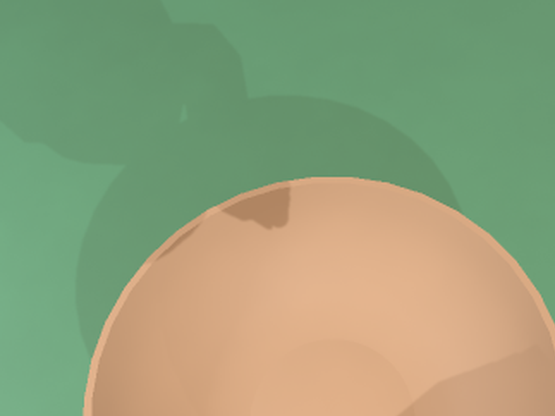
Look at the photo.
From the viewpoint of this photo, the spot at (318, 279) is thirty-two centimetres away.
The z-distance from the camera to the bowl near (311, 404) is thirty-one centimetres.
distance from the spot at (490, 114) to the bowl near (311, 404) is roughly eighteen centimetres
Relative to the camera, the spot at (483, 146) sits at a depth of thirty-six centimetres.
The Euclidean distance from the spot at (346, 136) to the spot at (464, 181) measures seven centimetres.
